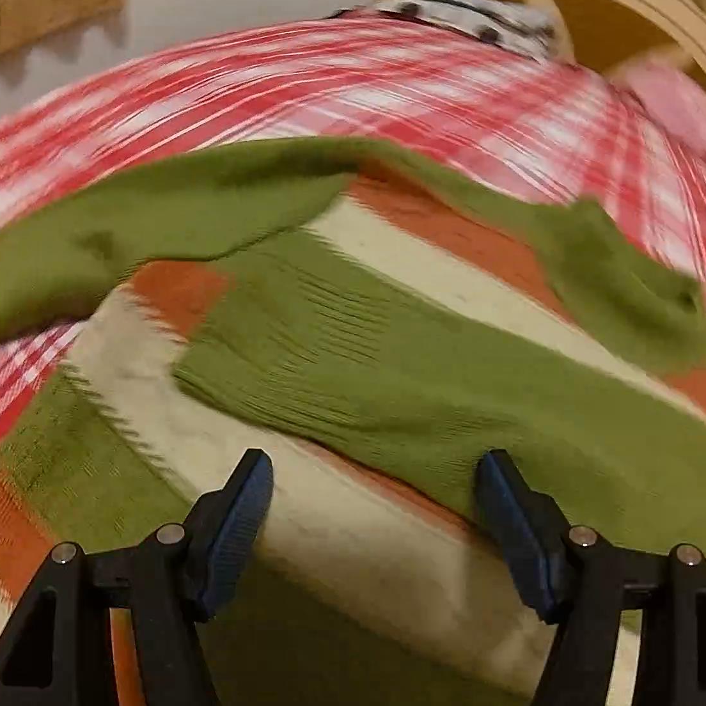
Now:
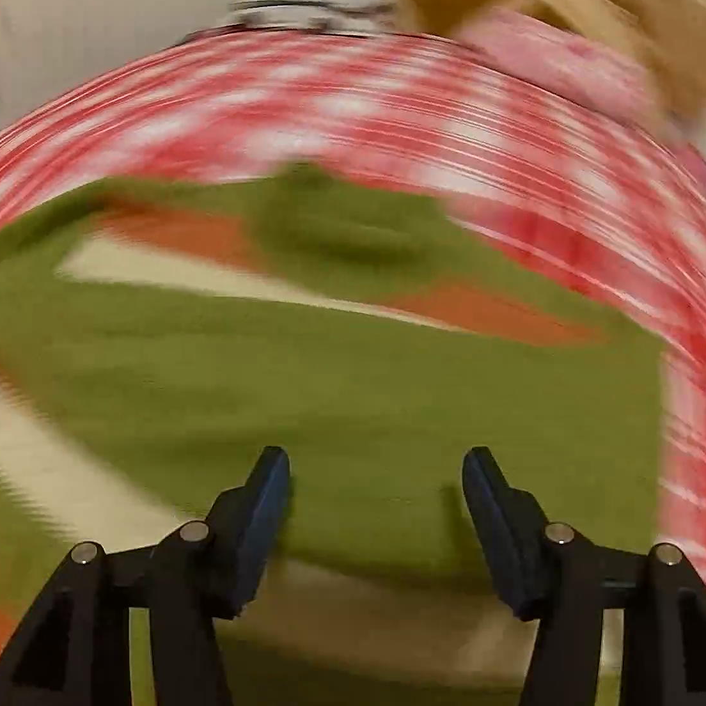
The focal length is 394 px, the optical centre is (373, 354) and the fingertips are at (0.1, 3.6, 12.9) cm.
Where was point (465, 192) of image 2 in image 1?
[686, 267]
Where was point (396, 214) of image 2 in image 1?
[679, 292]
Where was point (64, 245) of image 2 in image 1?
[311, 200]
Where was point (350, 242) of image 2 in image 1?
[637, 303]
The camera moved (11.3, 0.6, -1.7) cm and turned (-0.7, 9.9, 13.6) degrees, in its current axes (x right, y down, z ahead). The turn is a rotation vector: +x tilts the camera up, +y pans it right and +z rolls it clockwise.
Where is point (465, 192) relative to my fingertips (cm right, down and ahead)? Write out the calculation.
Same point in image 1: (686, 267)
Lens distortion: too large to triangulate
Depth ~ 31.1 cm
Right of the camera ~ 8.0 cm
Down from the camera ~ -13.9 cm
From the fingertips = (right, down, depth) - fingertips = (8.0, -13.9, 31.1) - (0.1, 3.6, 12.9) = (7.9, -17.5, 18.2) cm
Between the fingers? no
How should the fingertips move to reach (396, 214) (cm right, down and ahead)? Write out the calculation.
Same point in image 1: (679, 292)
Lens distortion: too large to triangulate
Depth ~ 23.2 cm
Right of the camera ~ 1.4 cm
Down from the camera ~ -8.6 cm
From the fingertips = (right, down, depth) - fingertips = (1.4, -8.6, 23.2) - (0.1, 3.6, 12.9) = (1.3, -12.2, 10.3) cm
Between the fingers? no
